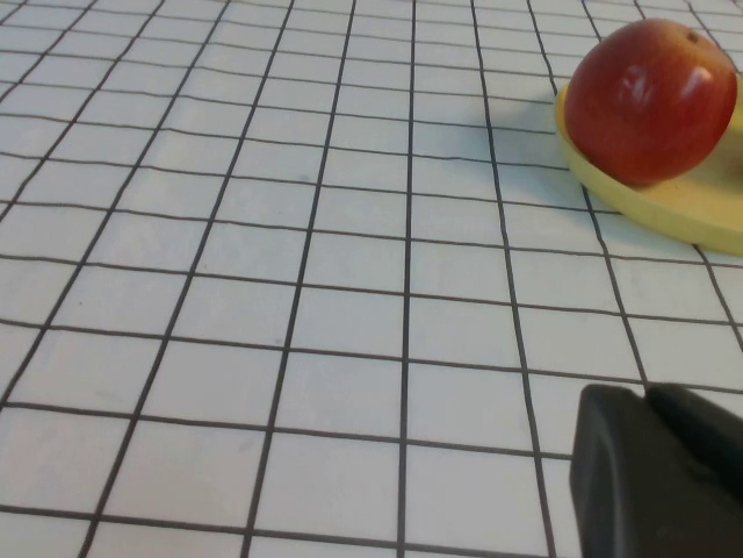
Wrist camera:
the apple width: 3 inches
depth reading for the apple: 14 inches
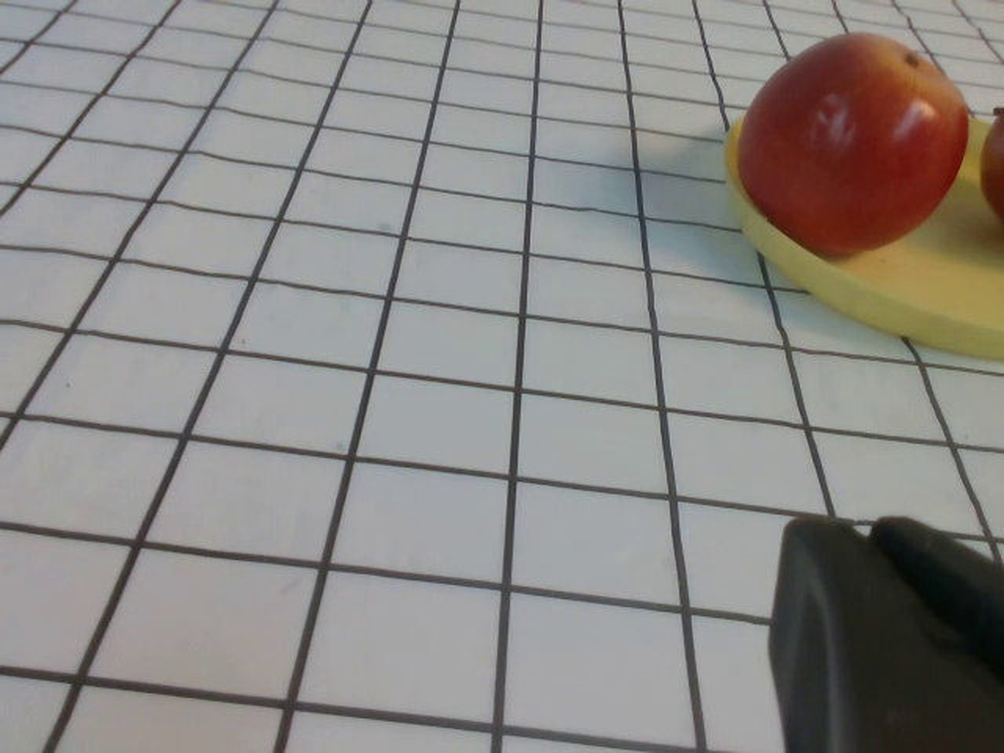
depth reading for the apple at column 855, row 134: 14 inches
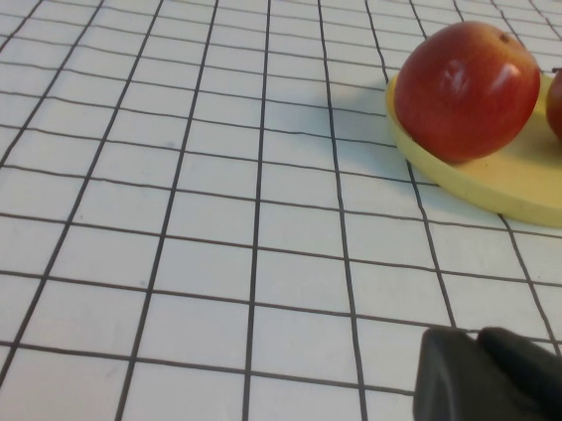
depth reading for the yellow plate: 15 inches
